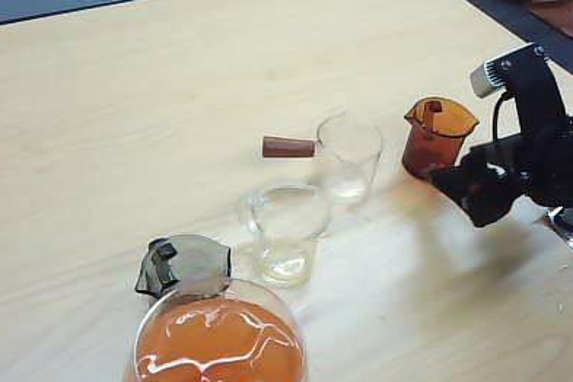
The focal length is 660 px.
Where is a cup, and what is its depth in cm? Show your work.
Pixel: (442, 121)
Edges: (410, 173), (451, 101)
Apparent size = sqrt((451 - 410)^2 + (173 - 101)^2) = 83 px
True size: about 8.0 cm
Distance = focal length * true size / apparent size = 660 * 8.0 / 83 = 63.6 cm
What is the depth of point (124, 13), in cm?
76.7
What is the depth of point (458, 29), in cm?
85.9
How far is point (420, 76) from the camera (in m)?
0.767
